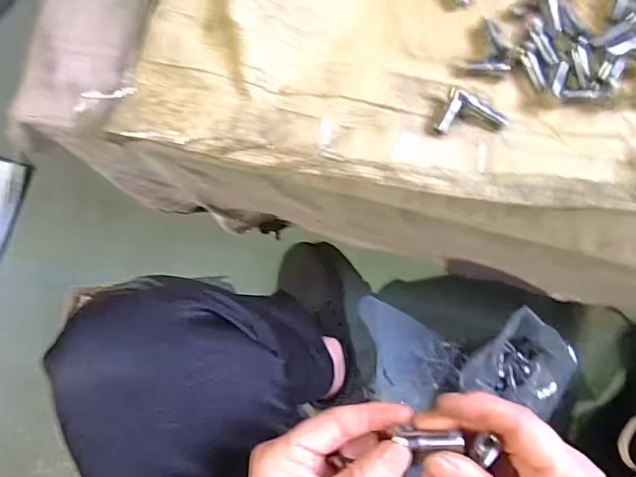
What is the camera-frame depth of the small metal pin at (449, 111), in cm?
38.7
